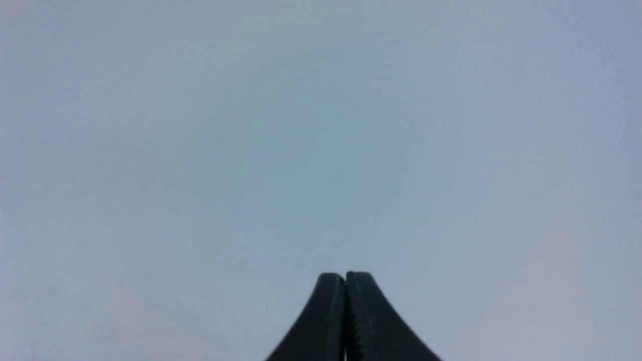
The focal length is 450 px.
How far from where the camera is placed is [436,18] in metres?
0.306

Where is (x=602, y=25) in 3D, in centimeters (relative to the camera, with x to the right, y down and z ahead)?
(18.0, -10.9, 30.3)

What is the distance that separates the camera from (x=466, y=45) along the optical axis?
12.04 inches

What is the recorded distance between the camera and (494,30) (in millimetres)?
305

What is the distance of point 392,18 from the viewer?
1.008 ft

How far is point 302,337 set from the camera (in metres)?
0.084

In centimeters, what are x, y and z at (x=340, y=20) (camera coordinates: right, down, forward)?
(0.7, -11.4, 30.8)

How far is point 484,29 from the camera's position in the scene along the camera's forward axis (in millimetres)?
305

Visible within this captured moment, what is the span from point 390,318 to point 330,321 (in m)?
0.012

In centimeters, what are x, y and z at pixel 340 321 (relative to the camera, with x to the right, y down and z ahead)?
(0.2, 2.7, 9.3)

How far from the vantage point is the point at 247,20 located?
31.0 cm

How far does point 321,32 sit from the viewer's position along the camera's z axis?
309 millimetres

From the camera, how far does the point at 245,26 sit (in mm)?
310
